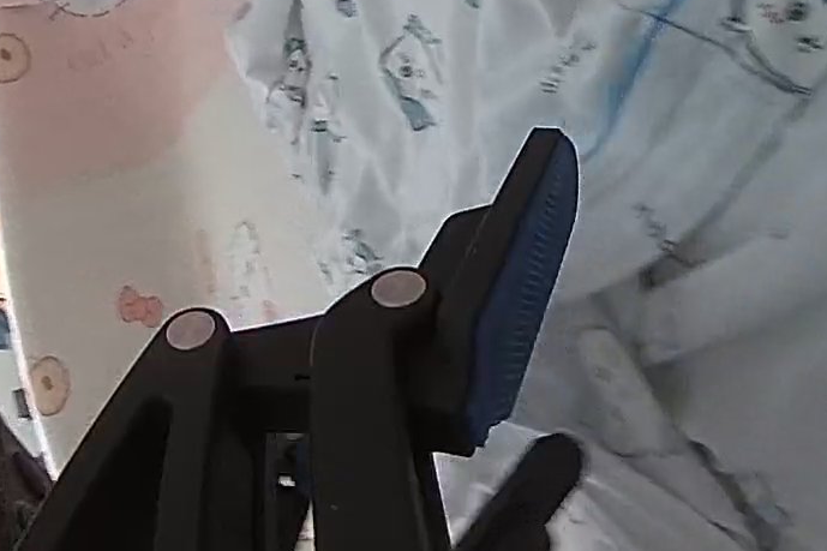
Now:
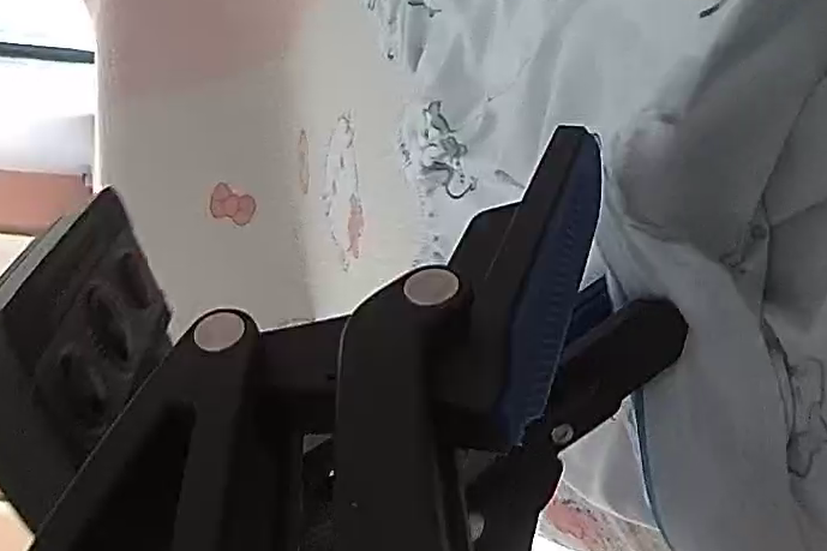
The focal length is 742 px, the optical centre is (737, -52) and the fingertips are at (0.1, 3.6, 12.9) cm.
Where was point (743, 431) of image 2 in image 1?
[705, 520]
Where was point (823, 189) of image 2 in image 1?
[732, 327]
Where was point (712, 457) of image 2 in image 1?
[685, 539]
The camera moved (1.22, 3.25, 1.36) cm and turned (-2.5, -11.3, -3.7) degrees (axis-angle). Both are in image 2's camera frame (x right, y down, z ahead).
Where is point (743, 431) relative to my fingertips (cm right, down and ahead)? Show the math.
In image 1: (705, 520)
Lens distortion: too large to triangulate
Estimated depth ≈ 12.5 cm
Right of the camera ≈ 0.1 cm
Down from the camera ≈ 9.6 cm
From the fingertips = (right, down, depth) - fingertips = (0.1, 9.6, 12.5) - (0.1, 3.6, 12.9) = (0.0, 6.0, -0.4) cm
Would closing now pinch that exact spot? no
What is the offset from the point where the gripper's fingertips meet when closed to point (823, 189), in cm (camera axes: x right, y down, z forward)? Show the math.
In image 1: (732, 327)
Lens distortion: too large to triangulate
Estimated depth ≈ 13.9 cm
Right of the camera ≈ 1.7 cm
Down from the camera ≈ 4.7 cm
From the fingertips = (right, down, depth) - fingertips = (1.7, 4.7, 13.9) - (0.1, 3.6, 12.9) = (1.6, 1.1, 1.0) cm
Would closing now pinch that exact spot? maybe
